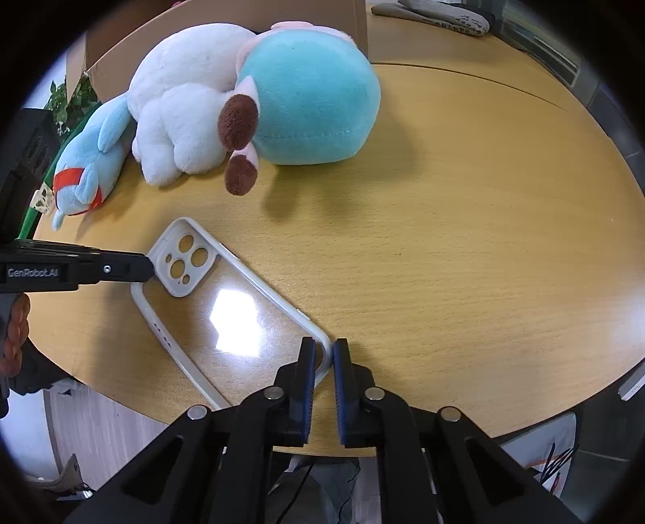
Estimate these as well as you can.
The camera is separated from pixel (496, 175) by 14.5 centimetres.
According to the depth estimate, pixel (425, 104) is 18.0 centimetres from the camera.
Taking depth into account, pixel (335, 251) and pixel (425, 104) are 18.1 centimetres apart.
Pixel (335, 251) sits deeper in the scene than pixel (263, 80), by 5.1 centimetres.
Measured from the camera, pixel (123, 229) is 17.9 centimetres away.
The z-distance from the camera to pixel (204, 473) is 4.8 centimetres.
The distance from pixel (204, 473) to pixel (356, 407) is 5.2 centimetres.
